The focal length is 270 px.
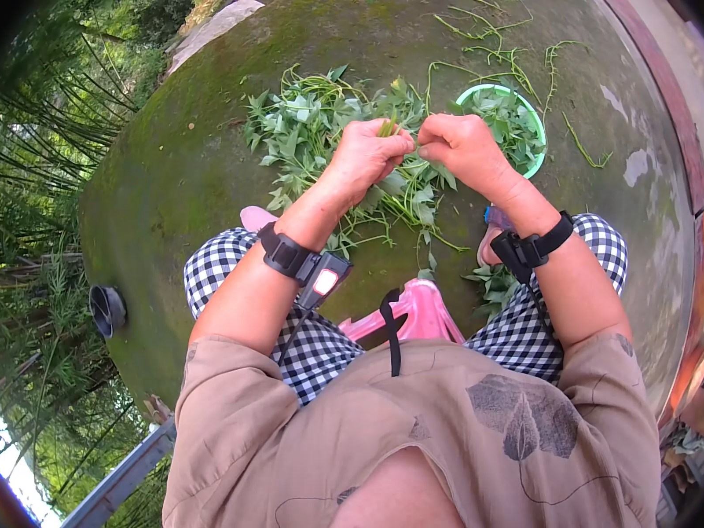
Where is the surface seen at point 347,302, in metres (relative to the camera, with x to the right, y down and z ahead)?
(-0.015, 0.120, 0.832)

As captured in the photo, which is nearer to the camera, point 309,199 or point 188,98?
point 309,199

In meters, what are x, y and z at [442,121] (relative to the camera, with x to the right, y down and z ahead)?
(0.096, -0.153, 0.251)

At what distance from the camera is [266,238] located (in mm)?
279

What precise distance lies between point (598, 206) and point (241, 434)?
1.10 m

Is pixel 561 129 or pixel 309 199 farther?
pixel 561 129

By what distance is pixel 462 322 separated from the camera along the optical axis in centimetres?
79.4

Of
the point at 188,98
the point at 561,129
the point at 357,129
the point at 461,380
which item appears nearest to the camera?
the point at 461,380

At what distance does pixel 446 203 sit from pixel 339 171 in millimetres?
540

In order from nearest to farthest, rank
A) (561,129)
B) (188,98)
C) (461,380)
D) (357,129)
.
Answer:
(461,380), (357,129), (561,129), (188,98)

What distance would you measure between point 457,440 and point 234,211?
2.875ft

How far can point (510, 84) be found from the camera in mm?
619

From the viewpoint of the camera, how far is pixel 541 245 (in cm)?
24.2

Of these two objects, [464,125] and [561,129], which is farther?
[561,129]

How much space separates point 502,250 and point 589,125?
851mm

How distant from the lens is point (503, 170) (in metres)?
0.24

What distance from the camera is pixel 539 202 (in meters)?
0.24

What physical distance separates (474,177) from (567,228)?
0.12m

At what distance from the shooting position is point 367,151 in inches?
10.43

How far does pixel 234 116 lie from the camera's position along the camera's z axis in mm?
778

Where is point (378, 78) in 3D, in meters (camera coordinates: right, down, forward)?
(0.075, -0.565, 0.684)

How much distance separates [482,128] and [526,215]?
0.10 metres

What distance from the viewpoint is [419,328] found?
0.56 meters
